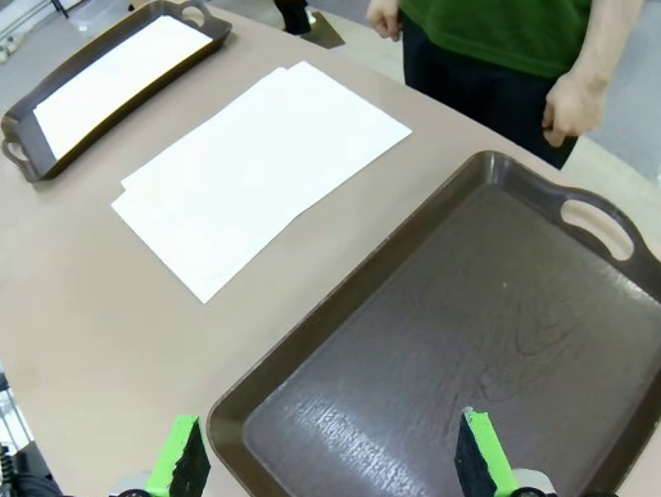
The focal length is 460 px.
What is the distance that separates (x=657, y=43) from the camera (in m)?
1.857

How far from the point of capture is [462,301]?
1.300 feet

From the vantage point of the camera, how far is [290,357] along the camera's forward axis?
1.247 ft

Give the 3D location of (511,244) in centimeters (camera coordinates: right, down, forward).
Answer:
(17.1, -0.5, 41.7)

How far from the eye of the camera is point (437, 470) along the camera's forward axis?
12.76 inches

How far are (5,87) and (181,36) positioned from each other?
3253mm

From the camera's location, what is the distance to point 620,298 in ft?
1.215

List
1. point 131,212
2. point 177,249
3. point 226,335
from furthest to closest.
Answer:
point 131,212
point 177,249
point 226,335

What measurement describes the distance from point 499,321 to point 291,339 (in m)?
0.180

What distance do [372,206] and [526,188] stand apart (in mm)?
159

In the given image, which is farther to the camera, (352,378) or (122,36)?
(122,36)

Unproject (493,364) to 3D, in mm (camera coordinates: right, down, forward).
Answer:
(136, 95, 362)

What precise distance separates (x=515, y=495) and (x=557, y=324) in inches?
12.54

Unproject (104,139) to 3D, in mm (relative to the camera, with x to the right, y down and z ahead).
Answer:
(-329, -165, 612)

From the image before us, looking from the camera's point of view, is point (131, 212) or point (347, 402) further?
point (131, 212)

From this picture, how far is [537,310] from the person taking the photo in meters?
0.379

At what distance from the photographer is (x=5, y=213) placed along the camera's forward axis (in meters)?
0.579

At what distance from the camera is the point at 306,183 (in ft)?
1.642

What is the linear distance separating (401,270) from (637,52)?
227.7 centimetres

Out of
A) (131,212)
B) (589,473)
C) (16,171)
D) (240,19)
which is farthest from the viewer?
(240,19)

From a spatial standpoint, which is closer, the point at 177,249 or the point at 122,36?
the point at 177,249

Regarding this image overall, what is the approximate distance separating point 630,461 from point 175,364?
0.407m

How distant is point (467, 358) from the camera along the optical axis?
14.48 inches
